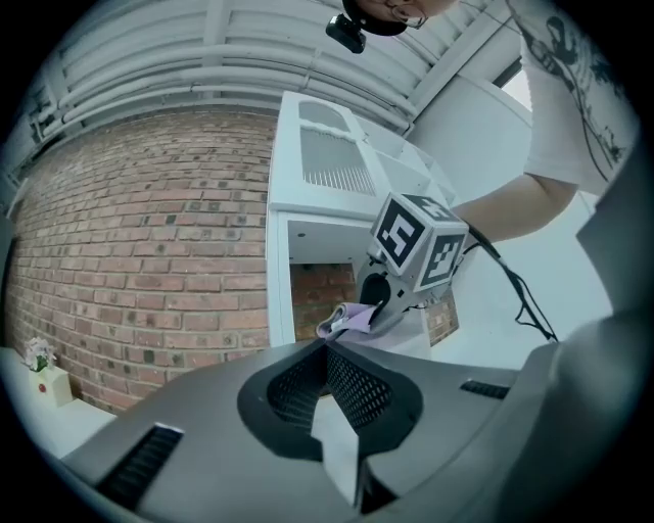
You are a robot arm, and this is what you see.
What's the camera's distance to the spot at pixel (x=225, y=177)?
55.2 cm.
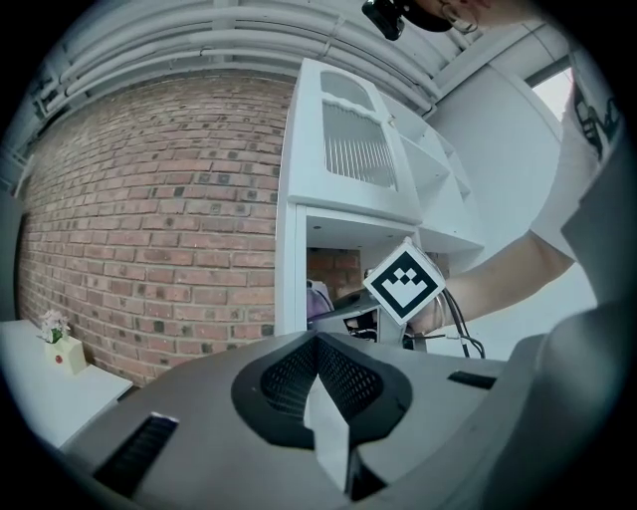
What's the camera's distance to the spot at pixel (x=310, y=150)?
23.0 cm.
